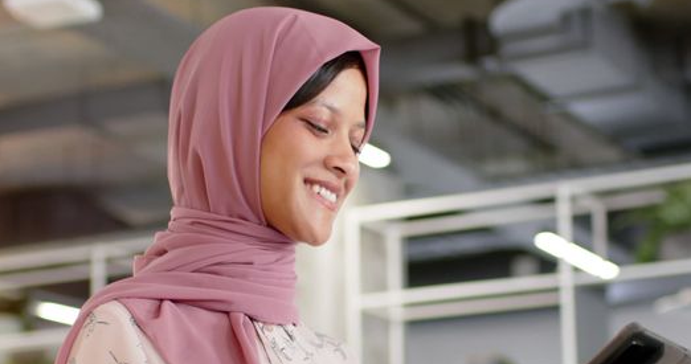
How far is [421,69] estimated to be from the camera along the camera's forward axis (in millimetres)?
6591

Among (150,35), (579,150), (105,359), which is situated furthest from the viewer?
(579,150)

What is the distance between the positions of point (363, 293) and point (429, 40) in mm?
1272

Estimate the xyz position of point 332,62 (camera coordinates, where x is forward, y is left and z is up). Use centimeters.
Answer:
(134, 1, 10)

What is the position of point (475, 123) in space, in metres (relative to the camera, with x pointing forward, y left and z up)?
(8.43, -0.71, 0.31)

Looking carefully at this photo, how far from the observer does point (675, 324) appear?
1055 centimetres

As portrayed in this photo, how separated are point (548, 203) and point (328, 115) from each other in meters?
7.47

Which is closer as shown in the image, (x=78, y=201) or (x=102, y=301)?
(x=102, y=301)

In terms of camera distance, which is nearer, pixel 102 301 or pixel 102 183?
pixel 102 301

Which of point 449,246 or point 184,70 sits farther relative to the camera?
point 449,246

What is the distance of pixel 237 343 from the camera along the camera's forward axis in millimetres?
1266

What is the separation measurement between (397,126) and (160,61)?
7.32 feet

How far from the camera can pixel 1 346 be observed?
24.2 feet

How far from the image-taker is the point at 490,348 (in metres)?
11.3

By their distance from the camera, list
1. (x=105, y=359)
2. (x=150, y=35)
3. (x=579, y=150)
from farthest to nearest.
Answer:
1. (x=579, y=150)
2. (x=150, y=35)
3. (x=105, y=359)

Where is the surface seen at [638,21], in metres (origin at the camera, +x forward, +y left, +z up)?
(6.90, -1.29, 0.71)

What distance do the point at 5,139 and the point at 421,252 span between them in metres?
3.28

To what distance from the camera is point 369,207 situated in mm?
7077

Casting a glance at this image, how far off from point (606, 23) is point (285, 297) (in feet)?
16.5

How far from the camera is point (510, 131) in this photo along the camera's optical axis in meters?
8.55

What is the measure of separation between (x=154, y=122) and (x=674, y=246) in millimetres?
2879

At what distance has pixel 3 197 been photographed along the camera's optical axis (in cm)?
942

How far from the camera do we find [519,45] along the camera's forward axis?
584 cm
